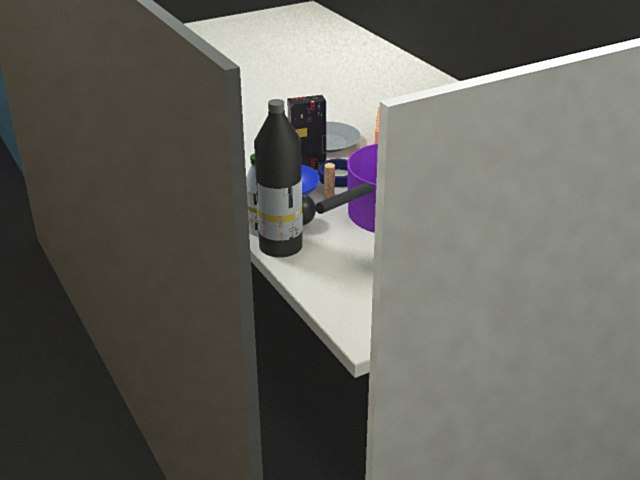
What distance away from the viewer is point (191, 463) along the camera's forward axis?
1.80 metres

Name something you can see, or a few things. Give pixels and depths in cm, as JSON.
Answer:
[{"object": "bottle", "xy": [278, 184], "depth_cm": 161.4}, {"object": "box", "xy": [309, 127], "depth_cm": 194.8}]

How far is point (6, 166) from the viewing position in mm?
3453

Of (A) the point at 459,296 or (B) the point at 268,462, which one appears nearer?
(A) the point at 459,296

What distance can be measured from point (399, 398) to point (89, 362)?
1.31 meters

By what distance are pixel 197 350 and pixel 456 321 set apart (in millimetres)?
454

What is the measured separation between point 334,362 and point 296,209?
0.89 meters

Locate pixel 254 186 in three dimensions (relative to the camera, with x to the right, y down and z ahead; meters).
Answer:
(-0.129, -0.106, 1.705)

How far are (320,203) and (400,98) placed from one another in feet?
1.62

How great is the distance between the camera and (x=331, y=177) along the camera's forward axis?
1871 mm

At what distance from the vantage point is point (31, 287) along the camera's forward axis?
2759 millimetres

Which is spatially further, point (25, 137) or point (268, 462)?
point (25, 137)

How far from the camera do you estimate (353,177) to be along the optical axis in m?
1.75

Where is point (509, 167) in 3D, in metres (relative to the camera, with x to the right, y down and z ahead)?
(0.279, -0.107, 1.273)

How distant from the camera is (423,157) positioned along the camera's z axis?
3.860 feet

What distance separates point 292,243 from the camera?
1694mm

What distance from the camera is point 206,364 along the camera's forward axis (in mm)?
1481
